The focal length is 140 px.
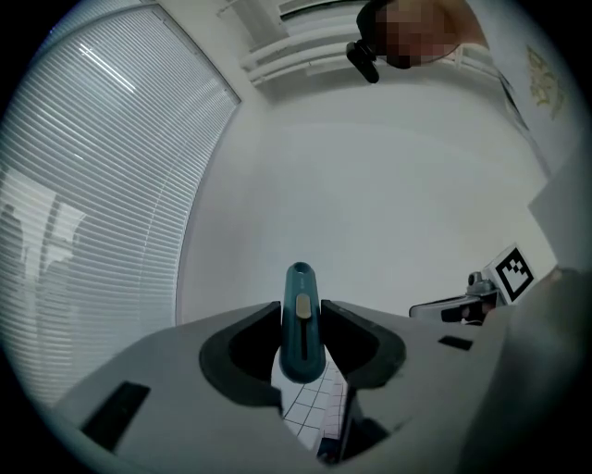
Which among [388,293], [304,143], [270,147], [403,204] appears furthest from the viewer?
[270,147]

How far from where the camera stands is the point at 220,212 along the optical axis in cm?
71.5

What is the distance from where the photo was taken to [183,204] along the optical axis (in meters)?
0.53

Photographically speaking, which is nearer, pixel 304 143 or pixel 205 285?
pixel 205 285

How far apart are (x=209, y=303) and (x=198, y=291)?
9.5cm

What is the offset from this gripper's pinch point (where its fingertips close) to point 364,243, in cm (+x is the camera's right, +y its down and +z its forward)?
(28.5, -2.3, 45.9)

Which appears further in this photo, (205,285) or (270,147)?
(270,147)

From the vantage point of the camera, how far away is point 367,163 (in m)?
0.66

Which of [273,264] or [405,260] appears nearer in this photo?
[405,260]

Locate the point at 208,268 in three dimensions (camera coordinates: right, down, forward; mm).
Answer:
(-444, 166, 623)

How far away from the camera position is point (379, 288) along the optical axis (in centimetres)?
50.3

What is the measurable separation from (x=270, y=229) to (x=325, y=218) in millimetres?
292

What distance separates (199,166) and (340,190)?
29.07 inches

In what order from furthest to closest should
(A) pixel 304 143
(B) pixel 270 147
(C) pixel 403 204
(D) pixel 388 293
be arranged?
(B) pixel 270 147 → (A) pixel 304 143 → (C) pixel 403 204 → (D) pixel 388 293

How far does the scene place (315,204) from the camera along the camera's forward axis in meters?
0.69

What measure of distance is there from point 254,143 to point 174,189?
0.78 m

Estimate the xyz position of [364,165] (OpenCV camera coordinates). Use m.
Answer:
(0.362, -0.379, 0.658)

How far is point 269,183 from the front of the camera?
2.737 feet

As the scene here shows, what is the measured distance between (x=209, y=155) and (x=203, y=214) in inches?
13.46

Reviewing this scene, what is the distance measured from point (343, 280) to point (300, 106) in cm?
146.1

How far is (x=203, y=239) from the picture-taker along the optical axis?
1.996ft

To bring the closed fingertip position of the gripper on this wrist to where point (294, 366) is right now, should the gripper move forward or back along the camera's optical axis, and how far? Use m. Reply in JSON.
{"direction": "back", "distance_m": 0.044}

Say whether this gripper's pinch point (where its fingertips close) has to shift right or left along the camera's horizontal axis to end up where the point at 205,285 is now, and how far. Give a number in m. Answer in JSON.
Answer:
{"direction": "left", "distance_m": 0.458}

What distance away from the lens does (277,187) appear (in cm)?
80.2

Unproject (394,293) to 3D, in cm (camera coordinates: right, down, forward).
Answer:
(39.5, 23.2, 47.7)

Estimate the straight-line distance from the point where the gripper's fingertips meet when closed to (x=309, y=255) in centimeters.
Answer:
52.4

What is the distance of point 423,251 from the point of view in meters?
0.47
